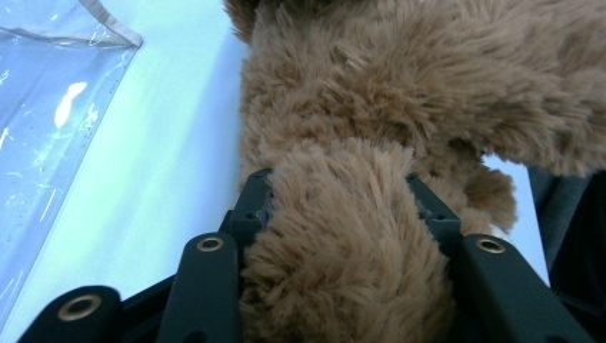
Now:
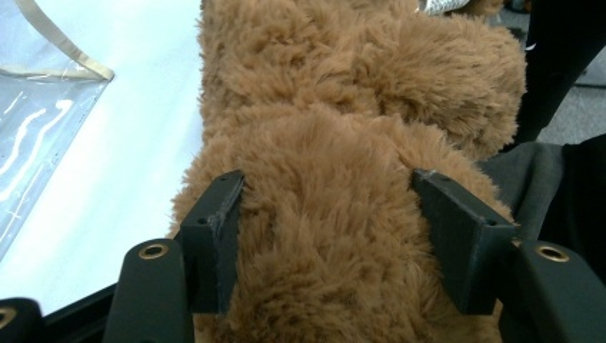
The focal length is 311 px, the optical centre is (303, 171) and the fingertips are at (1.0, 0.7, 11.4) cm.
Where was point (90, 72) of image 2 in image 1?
[118, 37]
